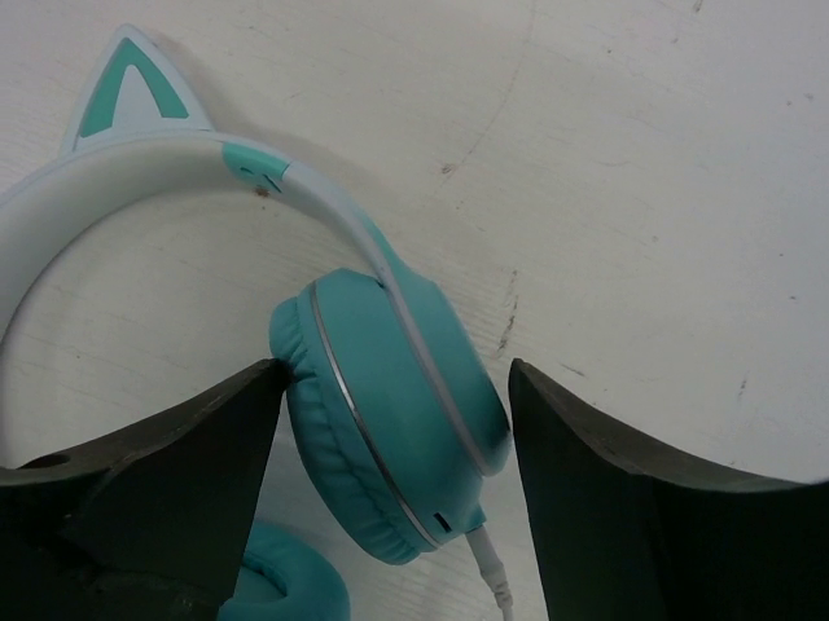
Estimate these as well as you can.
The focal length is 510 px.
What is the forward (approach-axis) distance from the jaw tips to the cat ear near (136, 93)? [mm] 96 millimetres
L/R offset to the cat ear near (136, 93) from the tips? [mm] 95 millimetres left
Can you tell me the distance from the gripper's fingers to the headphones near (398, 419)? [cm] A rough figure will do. 3 centimetres
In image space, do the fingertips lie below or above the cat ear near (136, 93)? below
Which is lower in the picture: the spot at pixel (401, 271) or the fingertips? the fingertips
